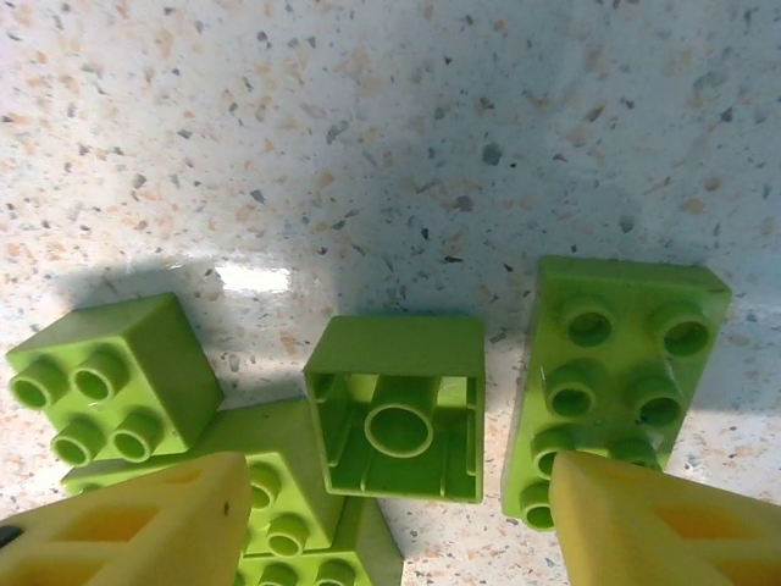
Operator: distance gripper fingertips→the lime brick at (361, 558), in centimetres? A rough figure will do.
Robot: approx. 4 centimeters
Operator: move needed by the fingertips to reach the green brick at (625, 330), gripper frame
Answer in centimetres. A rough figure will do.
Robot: right: 4 centimeters, then up: 3 centimeters, then forward: 1 centimeter
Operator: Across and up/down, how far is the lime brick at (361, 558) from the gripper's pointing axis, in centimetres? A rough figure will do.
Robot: left: 1 centimeter, then down: 4 centimeters
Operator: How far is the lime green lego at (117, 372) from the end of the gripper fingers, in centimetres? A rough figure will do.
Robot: approx. 6 centimeters
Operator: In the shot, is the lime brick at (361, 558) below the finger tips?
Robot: yes
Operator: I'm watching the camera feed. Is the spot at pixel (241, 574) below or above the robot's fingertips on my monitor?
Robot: below
